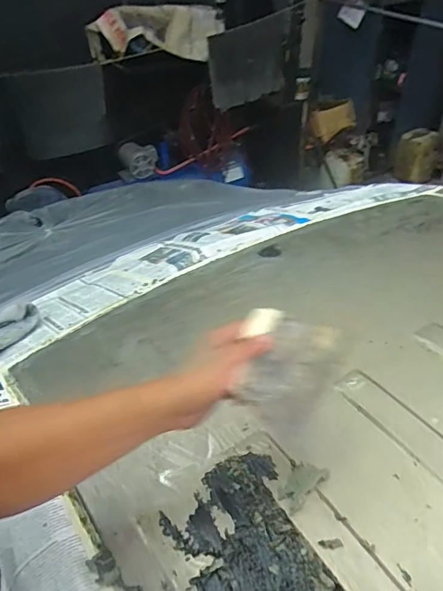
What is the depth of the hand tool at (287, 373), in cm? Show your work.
Edge pixels: (313, 324), (277, 436)
True span parallel to the image plane: about 12.2 cm
Span in pixels = sqrt((313 - 277)^2 + (436 - 324)^2) = 118 px
Focal length: about 450 px
Depth = focal length * true span / span in pixels = 450 * 12.2 / 118 = 46.5 cm
